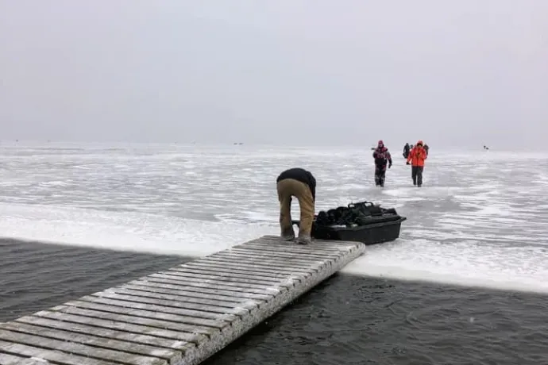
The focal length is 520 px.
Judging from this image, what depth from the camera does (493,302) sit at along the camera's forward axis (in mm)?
5527

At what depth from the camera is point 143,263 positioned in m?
7.20

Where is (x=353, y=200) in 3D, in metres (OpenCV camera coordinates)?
(2.13, 0.48, 13.91)

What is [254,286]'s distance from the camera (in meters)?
5.34

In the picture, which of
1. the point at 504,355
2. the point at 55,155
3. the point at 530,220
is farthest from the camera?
the point at 55,155

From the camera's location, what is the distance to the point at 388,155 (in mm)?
17766

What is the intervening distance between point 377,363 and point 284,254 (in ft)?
9.57

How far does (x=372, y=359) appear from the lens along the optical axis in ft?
13.6

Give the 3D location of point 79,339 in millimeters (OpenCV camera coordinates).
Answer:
(-1452, 1168, 3838)

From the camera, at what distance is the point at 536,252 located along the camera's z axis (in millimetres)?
7734

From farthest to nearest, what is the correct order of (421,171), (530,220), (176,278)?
(421,171) → (530,220) → (176,278)

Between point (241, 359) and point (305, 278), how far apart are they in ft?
5.52

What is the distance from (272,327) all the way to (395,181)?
648 inches

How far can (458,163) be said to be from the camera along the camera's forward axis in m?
35.9

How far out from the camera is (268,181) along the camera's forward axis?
65.7ft

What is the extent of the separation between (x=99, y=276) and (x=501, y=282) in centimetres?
495

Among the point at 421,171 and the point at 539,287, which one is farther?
the point at 421,171

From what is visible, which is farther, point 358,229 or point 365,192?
point 365,192

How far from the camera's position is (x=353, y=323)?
4953mm

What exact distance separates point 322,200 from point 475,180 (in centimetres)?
1025

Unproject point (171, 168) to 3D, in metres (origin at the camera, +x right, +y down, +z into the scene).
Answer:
(-5.50, -0.75, 27.78)

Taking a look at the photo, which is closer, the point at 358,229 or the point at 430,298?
the point at 430,298

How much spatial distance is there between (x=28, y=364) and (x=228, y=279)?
98.0 inches
